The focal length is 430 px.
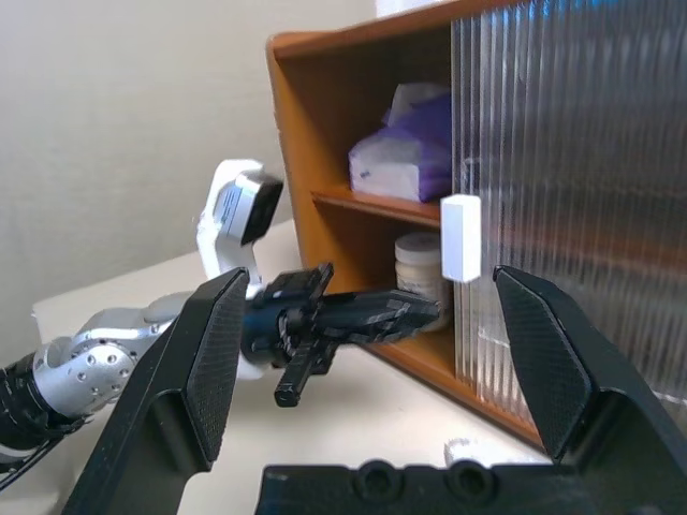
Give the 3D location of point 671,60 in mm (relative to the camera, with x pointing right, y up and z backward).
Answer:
(143, 84, -181)

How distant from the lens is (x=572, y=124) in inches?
8.52

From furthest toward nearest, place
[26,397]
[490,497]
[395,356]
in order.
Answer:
[395,356] → [26,397] → [490,497]

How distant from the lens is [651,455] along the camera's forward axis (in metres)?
0.06

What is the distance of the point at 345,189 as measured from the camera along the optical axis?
43.4 cm

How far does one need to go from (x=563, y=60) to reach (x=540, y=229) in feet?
0.30

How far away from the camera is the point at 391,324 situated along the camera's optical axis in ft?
0.74

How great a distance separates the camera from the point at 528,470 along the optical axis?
61mm

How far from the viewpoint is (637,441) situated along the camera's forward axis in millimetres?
63

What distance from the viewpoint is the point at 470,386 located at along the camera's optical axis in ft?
1.10

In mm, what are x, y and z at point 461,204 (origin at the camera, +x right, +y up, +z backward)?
(76, 32, -263)

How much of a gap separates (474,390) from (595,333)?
27.6cm

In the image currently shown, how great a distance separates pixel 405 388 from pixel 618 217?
227 millimetres

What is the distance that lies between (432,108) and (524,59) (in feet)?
0.48

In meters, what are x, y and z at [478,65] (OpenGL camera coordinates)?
(0.081, 0.110, -0.243)

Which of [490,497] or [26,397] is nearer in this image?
[490,497]

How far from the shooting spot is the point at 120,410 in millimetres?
66

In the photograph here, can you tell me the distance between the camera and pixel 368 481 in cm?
6.4

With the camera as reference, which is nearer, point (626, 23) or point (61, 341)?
point (626, 23)

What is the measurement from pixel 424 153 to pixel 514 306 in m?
0.27

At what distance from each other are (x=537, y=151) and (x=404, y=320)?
4.72 inches

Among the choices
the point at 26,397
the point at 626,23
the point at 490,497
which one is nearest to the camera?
the point at 490,497

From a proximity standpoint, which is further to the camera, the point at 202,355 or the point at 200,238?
the point at 200,238
